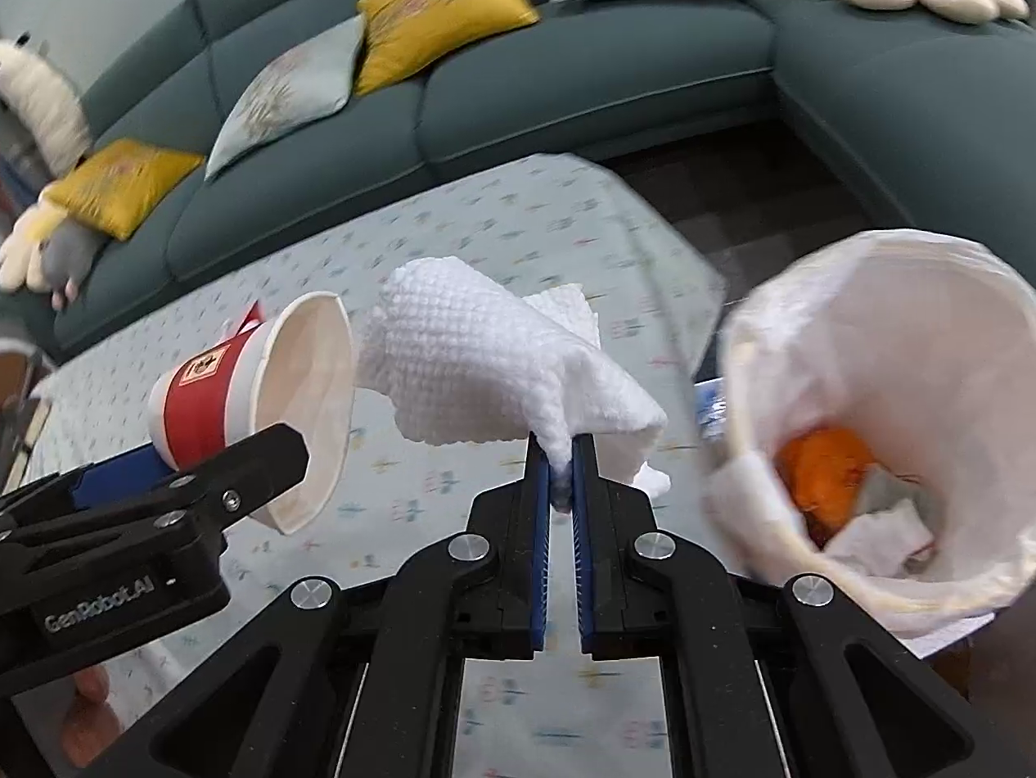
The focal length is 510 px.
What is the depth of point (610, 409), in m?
0.118
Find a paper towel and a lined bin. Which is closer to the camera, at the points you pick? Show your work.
Paper towel: pixel (476, 361), depth: about 12.0 cm
Lined bin: pixel (928, 304), depth: about 30.9 cm
Compare the depths: 12.0 < 30.9
Closer to the camera: paper towel
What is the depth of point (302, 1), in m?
1.115
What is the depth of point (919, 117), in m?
0.495
